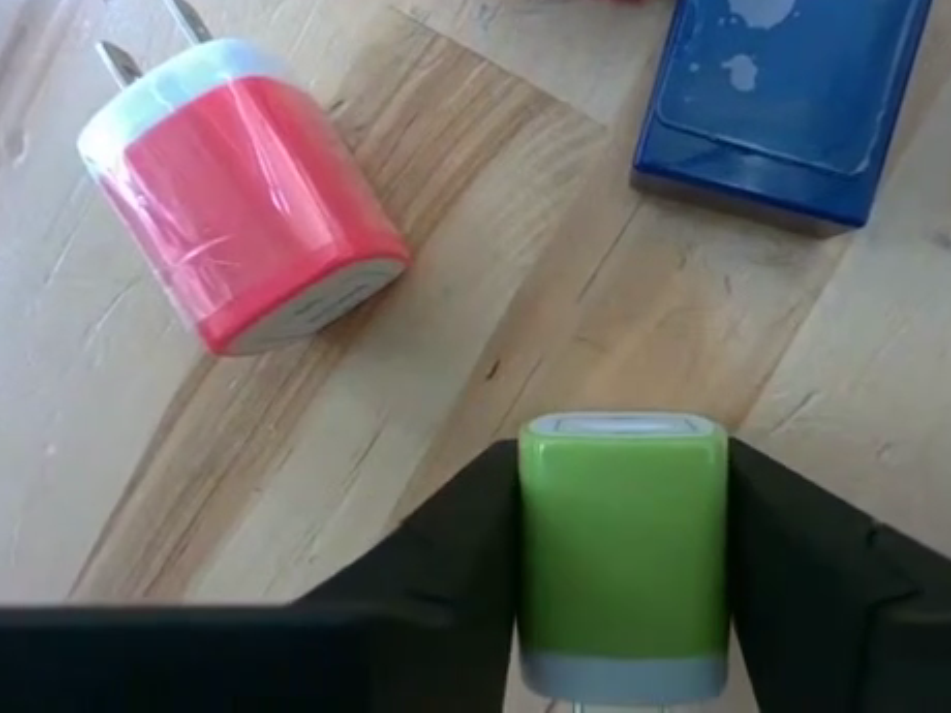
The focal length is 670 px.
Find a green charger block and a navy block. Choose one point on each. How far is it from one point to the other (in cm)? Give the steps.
Green charger block: pixel (621, 548), depth ≈ 8.0 cm
Navy block: pixel (799, 73), depth ≈ 8.8 cm
Gap in the image plane ≈ 6.5 cm
Depth gap = 8.8 - 8.0 = 0.8 cm
Total distance = sqrt(gap in the image plane^2 + depth gap^2) = sqrt(6.5^2 + 0.8^2) = 6.5 cm
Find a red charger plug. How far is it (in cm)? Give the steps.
Location: (247, 197)
Opposite edges: (132, 230), (321, 111)
Size in pixels = sqrt((321 - 132)^2 + (230 - 111)^2) = 223 px
Actual size ≈ 2.9 cm
Distance from the camera = focal length * actual size / size in pixels = 670 * 2.9 / 223 = 8.7 cm
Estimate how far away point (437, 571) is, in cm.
6.3
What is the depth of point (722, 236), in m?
0.108
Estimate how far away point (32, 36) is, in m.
0.113
